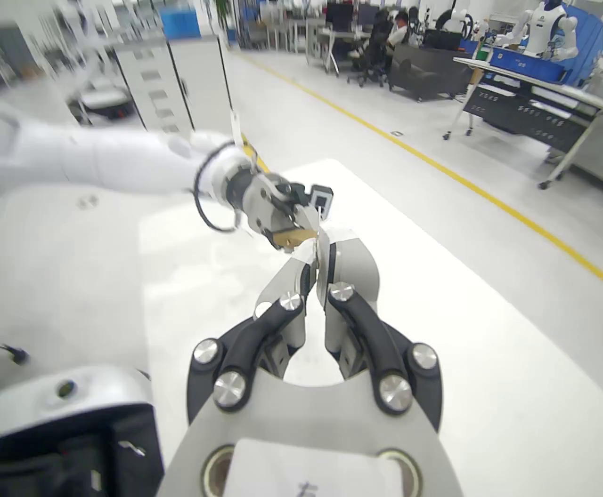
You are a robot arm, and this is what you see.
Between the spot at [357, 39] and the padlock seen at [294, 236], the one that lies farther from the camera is the spot at [357, 39].
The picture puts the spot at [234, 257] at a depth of 1.6 feet.
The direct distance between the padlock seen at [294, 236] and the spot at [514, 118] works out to 9.3 feet.
